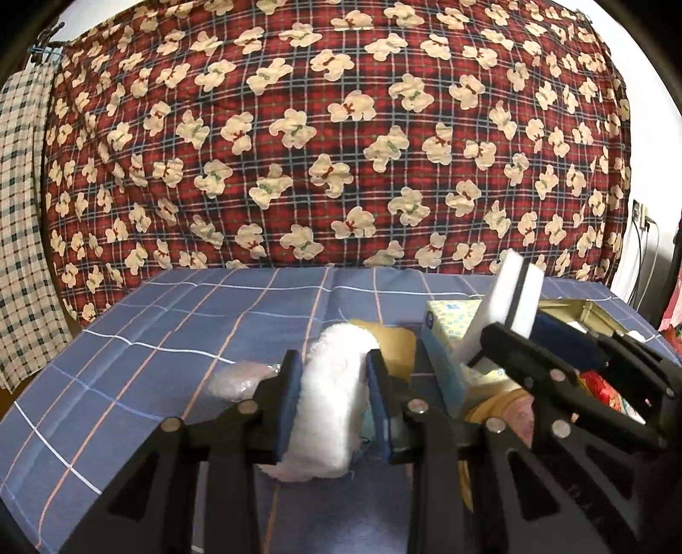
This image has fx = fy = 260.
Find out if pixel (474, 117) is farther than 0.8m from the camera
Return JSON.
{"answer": false}

